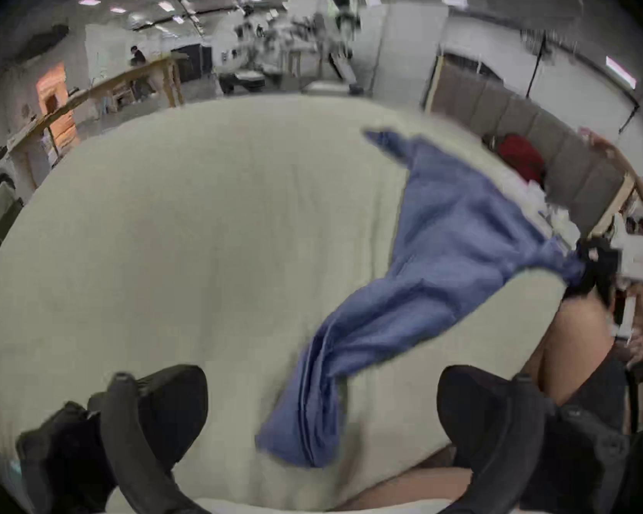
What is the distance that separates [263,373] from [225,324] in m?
0.052

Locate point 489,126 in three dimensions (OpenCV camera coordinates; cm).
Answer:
(83.1, -65.6, 74.5)

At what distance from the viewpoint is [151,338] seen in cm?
14.5

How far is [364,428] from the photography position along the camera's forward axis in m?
0.138

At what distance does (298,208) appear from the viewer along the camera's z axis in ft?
0.878

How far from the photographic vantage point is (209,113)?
534 mm

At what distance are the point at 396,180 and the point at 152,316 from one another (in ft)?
1.289

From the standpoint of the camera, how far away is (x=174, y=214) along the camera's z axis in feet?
0.786

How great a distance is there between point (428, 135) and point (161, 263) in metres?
0.840

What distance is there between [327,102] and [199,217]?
75.6 centimetres

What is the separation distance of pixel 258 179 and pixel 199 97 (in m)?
4.102

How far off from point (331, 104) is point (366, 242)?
723 mm

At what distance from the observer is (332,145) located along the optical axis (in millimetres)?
413

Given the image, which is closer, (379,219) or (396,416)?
(396,416)

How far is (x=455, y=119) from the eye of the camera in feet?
3.022

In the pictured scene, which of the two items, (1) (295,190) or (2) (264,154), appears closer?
(1) (295,190)

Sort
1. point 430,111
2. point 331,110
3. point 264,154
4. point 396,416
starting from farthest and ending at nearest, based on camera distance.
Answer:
point 430,111
point 331,110
point 264,154
point 396,416

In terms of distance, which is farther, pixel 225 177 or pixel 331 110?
pixel 331 110

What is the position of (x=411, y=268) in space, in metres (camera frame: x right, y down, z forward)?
(0.098, 0.012, 0.224)

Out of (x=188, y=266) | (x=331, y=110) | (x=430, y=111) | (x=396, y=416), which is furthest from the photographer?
(x=430, y=111)

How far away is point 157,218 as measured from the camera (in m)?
0.233

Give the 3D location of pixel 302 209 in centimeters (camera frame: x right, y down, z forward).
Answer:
(-2.4, -5.9, 26.7)

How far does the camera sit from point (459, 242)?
0.832 feet
